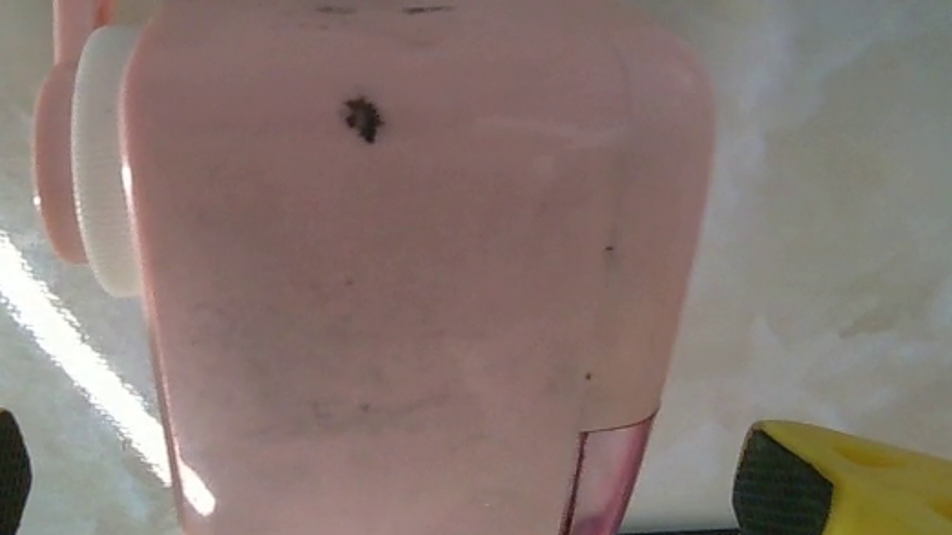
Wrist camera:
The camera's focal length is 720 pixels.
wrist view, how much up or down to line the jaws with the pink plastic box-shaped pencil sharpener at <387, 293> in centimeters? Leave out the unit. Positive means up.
+2.9

